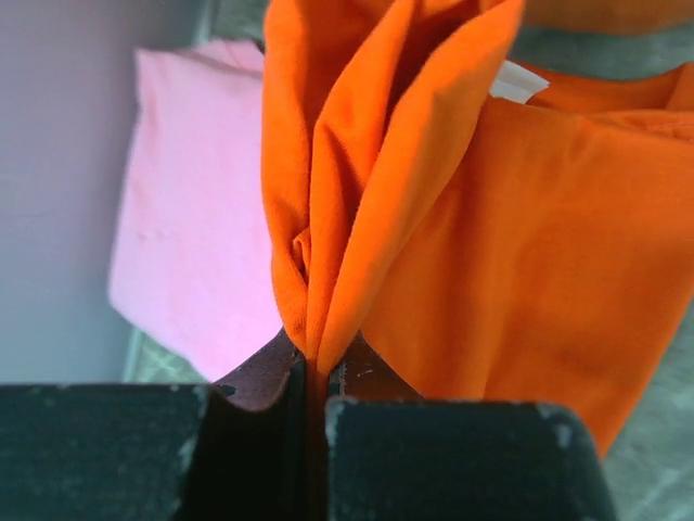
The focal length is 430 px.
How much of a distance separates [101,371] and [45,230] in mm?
157

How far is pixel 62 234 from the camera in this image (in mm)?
322

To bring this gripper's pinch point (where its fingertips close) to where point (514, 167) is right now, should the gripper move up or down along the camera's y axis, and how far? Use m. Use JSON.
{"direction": "up", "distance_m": 0.061}

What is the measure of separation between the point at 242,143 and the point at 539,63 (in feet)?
0.58

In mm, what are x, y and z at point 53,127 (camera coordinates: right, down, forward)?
(-202, -94, 290)

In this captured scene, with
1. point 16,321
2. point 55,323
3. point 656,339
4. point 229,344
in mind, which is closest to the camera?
point 656,339

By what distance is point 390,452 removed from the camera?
0.03m

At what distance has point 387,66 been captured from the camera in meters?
0.11

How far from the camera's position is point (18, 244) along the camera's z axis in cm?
29.9

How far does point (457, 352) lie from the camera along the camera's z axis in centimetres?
19.6

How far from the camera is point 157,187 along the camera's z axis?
0.31 metres

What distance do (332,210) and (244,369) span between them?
0.146 ft

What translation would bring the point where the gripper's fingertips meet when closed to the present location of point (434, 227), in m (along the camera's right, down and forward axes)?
(0.046, -0.034, 0.042)

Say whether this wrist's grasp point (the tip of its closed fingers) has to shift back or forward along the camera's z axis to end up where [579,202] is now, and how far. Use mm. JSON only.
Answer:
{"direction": "forward", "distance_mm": 46}

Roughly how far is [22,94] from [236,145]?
5.52 inches

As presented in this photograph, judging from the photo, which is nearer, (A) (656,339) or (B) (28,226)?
(A) (656,339)

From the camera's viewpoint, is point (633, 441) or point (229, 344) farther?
point (229, 344)

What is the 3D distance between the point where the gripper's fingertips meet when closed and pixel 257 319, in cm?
13.4

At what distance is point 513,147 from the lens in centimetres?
19.1

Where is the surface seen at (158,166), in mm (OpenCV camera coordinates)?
(-136, -71, 308)

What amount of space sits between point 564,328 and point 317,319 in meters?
0.15

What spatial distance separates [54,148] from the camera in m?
0.30

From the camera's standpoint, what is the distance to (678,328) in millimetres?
196

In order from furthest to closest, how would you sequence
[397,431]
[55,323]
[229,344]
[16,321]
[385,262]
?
[55,323] > [16,321] > [229,344] > [385,262] > [397,431]

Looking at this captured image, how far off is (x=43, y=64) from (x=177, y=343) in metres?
0.20

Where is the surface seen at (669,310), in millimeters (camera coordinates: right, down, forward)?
(146, 21, 189)

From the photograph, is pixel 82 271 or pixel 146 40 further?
pixel 82 271
